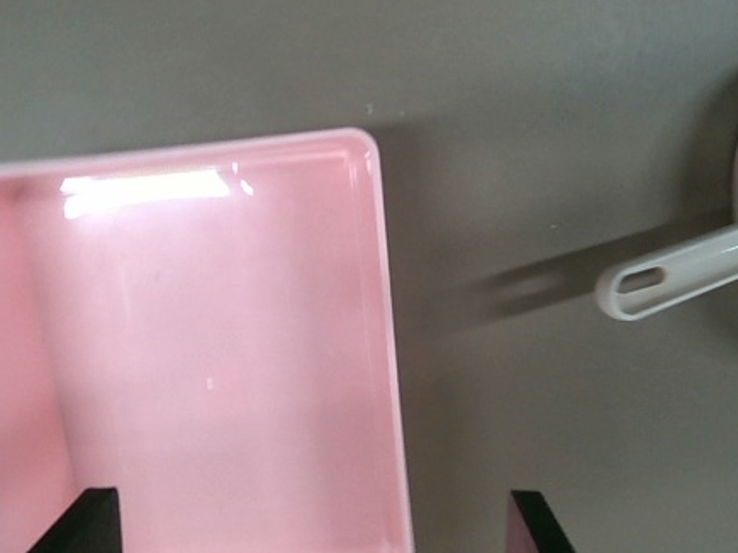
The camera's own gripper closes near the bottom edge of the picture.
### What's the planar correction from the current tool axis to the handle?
That's 0.184 m to the right and 0.044 m up.

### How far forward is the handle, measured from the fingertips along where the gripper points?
Approximately 0.214 m.

